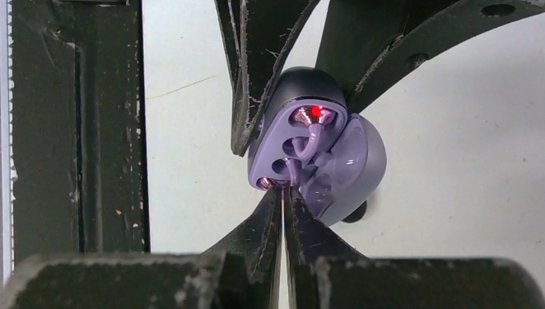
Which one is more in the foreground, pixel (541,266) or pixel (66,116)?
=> pixel (66,116)
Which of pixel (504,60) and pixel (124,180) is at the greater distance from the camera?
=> pixel (504,60)
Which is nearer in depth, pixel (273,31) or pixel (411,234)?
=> pixel (273,31)
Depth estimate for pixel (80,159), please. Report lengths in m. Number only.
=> 0.358
